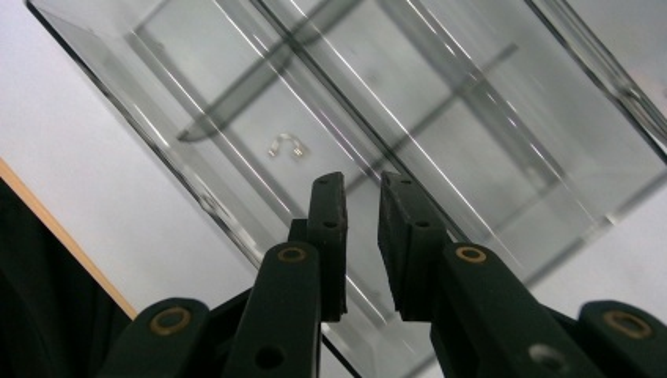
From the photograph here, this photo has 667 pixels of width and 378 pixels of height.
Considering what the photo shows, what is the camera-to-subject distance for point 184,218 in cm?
16.1

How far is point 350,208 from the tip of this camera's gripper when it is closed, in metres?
0.04

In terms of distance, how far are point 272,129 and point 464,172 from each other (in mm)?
88

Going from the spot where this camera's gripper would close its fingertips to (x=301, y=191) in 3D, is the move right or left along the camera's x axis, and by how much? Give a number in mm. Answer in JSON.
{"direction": "left", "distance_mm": 23}

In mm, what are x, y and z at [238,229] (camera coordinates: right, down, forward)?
(-44, 19, 160)

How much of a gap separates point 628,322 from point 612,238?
12.5 cm

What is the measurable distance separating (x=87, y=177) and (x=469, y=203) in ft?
0.59

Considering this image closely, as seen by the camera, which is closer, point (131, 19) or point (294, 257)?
point (294, 257)

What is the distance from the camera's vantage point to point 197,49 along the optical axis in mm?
152

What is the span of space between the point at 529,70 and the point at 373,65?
2.66 inches

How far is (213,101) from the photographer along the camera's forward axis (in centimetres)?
15.4

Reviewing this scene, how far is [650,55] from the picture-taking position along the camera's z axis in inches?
5.71

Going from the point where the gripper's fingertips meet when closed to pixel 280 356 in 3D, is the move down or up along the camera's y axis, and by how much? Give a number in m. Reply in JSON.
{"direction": "down", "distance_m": 0.017}

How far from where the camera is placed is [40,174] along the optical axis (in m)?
0.16

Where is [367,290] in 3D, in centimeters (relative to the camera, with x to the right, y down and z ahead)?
(1.6, 4.7, 15.9)

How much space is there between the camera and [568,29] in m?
0.15

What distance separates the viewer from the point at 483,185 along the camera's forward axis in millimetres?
153

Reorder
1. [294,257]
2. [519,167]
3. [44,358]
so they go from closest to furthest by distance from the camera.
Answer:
1. [294,257]
2. [519,167]
3. [44,358]

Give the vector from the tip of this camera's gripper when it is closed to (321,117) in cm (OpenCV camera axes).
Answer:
(-1.4, -3.8, 4.1)

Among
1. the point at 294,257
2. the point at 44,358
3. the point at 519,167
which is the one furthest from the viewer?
the point at 44,358

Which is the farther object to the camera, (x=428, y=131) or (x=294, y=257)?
(x=428, y=131)

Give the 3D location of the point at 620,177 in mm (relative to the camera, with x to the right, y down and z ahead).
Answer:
(127, -5, 150)

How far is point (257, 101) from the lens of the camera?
0.502ft

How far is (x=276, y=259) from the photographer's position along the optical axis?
0.223 feet

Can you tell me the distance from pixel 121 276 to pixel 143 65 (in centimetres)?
10.0

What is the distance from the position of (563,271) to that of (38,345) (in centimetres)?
29.3

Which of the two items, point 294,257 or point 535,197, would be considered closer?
point 294,257
